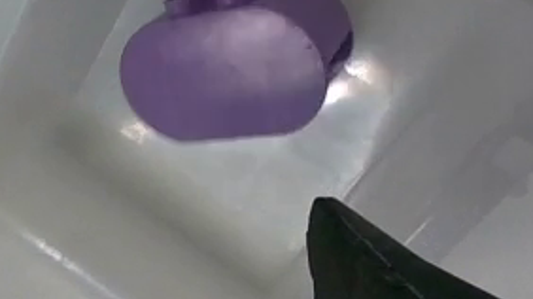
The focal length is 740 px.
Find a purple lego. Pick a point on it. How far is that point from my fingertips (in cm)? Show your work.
Where the fingertips would meet: at (138, 214), depth: about 14.9 cm
Purple lego: at (237, 59), depth: about 20.8 cm
Ahead = object depth - fingertip depth = 20.8 - 14.9 = 5.9 cm
Right of the fingertips: about 2.5 cm
Down from the fingertips: about -3.6 cm
Total distance = sqrt(ahead^2 + right^2 + down^2) = sqrt(5.9^2 + 2.5^2 + (-3.6)^2) = 7.3 cm
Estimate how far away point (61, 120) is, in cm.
27.0
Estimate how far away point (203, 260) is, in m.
0.27
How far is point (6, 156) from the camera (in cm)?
23.7
